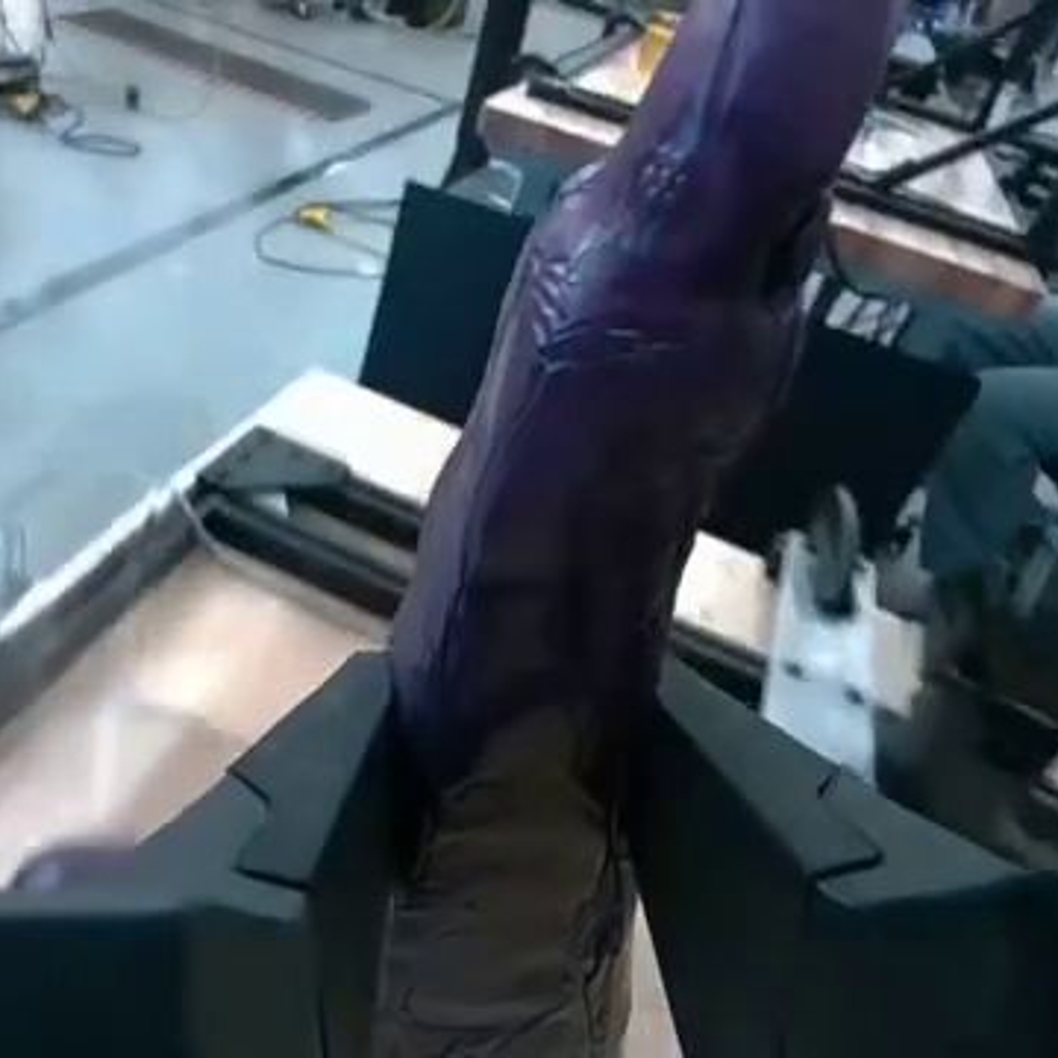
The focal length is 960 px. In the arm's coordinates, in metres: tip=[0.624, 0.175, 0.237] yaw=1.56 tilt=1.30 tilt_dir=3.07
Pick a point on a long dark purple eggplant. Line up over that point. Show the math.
Long dark purple eggplant: pixel (609, 442)
Where the gripper would land: (511, 703)
Error right in the image: about -0.002 m
Error up in the image: about -0.010 m, ignoring height (the point only appears above the landing spot because of the viewpoint)
Image right, in the arm's axes = (cos(yaw), sin(yaw)) = (cos(1.56), sin(1.56)) = (0.011, 1.000)
Image up, in the arm's axes = (-sin(yaw), cos(yaw)) = (-1.000, 0.011)
Move = error right * image right + error up * image up = -0.002 * (0.011, 1.000) + (-0.010) * (-1.000, 0.011) = (0.010, -0.002) m
New position = tip + move = (0.624, 0.175) + (0.010, -0.002) = (0.634, 0.173) m
Distance to move = sqrt(0.010^2 + (-0.002)^2) = 0.010 m
Already lined up (within 0.02 m)? 0.010 < 0.02, so yes
